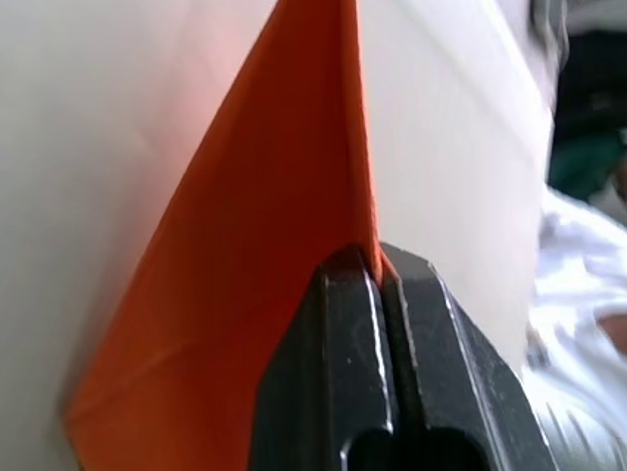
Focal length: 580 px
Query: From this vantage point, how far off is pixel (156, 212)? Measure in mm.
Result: about 102 millimeters
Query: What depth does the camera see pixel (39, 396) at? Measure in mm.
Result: about 87 millimeters
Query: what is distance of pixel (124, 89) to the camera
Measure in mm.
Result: about 98 millimeters
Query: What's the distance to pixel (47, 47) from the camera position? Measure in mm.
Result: about 87 millimeters
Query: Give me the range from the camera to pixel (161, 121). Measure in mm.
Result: about 104 millimeters
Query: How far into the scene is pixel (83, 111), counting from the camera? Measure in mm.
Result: about 92 millimeters
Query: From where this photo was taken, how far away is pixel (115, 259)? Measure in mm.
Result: about 97 millimeters
